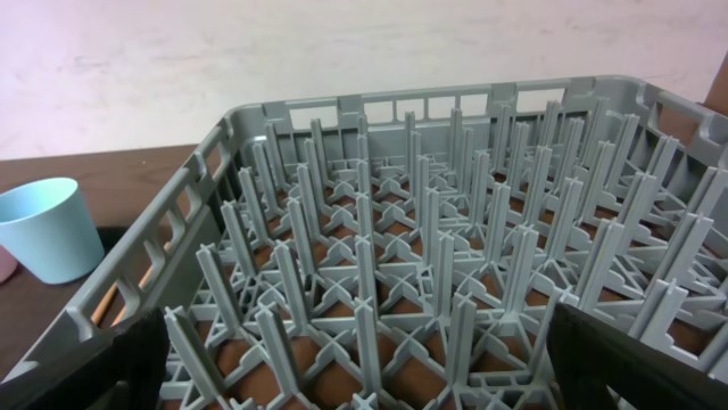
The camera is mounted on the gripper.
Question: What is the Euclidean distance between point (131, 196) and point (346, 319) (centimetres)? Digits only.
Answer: 38.0

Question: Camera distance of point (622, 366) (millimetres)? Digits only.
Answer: 66

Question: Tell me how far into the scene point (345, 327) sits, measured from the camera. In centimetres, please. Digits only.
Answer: 28.0

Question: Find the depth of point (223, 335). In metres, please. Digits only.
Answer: 0.278

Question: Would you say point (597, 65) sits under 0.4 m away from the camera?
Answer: No

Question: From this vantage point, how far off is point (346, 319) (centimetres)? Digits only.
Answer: 27.9

